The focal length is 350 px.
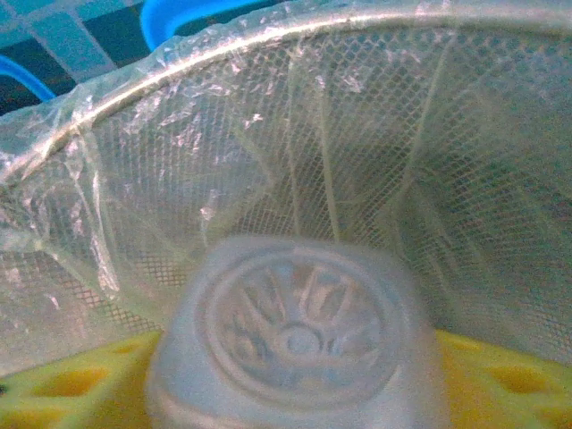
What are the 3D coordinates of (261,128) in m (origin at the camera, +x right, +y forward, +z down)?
(-0.011, 0.147, -0.038)

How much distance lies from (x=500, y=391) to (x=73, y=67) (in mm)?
258

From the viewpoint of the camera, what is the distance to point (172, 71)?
132mm

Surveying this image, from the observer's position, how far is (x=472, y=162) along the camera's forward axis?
119mm

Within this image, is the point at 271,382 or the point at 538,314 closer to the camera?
the point at 271,382

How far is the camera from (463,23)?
9.1 centimetres

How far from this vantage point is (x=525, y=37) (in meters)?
0.082

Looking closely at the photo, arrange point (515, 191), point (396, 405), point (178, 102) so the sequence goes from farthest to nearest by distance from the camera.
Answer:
point (178, 102), point (515, 191), point (396, 405)

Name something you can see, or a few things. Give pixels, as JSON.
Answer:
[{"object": "clear bottle", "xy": [299, 344]}]

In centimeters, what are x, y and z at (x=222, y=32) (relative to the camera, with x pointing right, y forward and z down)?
(-2.3, 12.6, -6.7)

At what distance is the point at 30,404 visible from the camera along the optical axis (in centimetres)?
5.8

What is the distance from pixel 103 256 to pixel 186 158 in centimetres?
5.8

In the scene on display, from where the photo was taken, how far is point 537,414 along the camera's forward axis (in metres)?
0.055

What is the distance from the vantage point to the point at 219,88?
135 millimetres

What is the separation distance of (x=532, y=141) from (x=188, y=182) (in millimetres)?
133

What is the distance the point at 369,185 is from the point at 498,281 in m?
0.071

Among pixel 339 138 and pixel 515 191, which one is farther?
pixel 339 138

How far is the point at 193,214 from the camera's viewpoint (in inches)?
6.89
